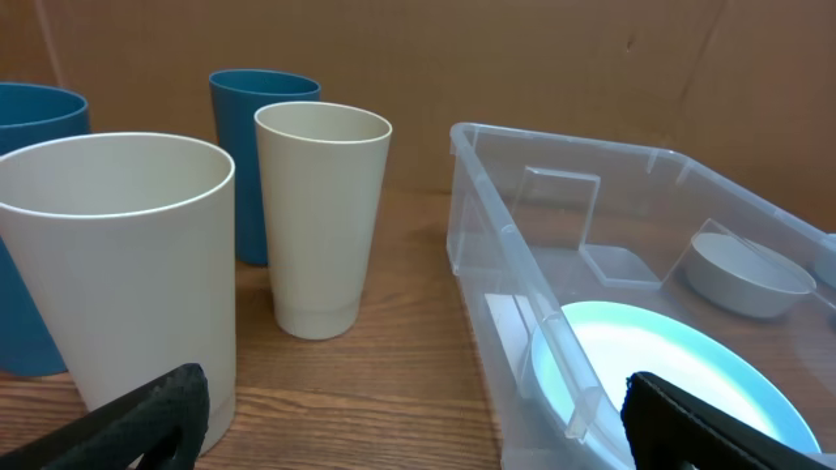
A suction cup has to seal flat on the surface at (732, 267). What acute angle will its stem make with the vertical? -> ~87 degrees
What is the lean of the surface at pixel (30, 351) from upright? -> ~6 degrees
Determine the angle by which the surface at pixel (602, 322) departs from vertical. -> ~58 degrees
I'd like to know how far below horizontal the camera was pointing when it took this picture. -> ~29 degrees
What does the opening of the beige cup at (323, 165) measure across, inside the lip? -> ~0.085m
